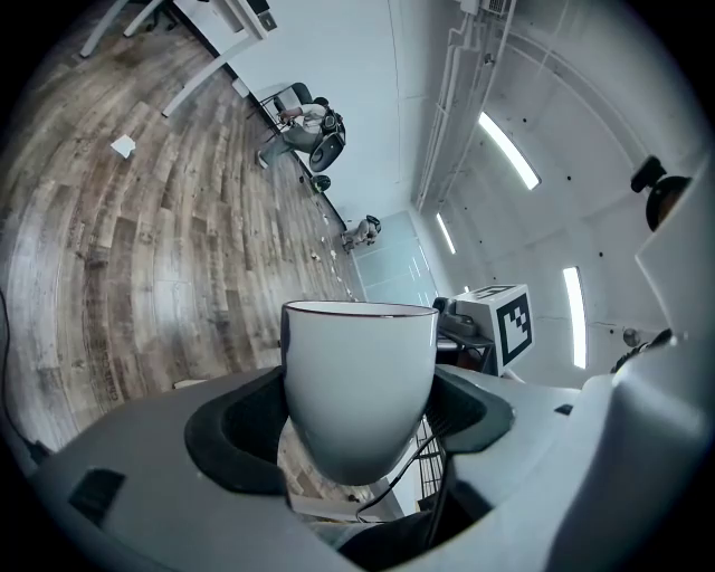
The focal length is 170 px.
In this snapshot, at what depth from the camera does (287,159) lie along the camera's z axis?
236.8cm

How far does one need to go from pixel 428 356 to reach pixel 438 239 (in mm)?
6033

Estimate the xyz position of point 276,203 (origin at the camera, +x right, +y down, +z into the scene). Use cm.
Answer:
(-93.1, -90.9, 166.9)

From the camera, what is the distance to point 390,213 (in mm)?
5700

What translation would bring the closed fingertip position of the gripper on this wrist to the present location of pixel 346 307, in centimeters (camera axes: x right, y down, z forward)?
(-1.5, -4.0, -1.7)

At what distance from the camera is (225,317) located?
0.762 metres

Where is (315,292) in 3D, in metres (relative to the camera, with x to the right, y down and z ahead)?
(-0.545, 0.091, 2.042)

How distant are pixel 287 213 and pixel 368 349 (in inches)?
87.51

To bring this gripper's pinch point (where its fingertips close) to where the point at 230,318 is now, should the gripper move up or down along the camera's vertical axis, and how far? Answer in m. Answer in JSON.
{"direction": "down", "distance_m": 0.138}

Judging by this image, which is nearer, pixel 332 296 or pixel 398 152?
pixel 332 296

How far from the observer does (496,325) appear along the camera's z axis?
11.3 centimetres

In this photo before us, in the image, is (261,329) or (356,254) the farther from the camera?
(356,254)

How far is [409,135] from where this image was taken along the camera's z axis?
9.228 ft

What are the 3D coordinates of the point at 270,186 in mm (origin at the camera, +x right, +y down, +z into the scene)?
(-1018, -1137, 1640)

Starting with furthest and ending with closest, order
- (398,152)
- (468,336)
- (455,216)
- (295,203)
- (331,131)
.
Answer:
1. (455,216)
2. (398,152)
3. (295,203)
4. (331,131)
5. (468,336)

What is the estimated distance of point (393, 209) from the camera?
550.5 cm

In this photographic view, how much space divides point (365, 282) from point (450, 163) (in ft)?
13.645

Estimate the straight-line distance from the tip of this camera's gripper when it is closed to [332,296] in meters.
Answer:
2.491

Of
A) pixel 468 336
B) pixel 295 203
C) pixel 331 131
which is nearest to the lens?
pixel 468 336

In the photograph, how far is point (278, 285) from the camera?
136.0 centimetres

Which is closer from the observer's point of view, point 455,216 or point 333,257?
point 333,257

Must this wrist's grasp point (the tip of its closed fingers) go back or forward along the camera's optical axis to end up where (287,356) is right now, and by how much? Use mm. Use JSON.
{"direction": "back", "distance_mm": 48}

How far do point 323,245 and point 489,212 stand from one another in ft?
12.758

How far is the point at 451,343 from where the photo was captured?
0.125m

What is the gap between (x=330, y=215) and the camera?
419.3 centimetres

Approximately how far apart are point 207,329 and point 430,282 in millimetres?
5473

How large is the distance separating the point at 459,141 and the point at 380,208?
10.063ft
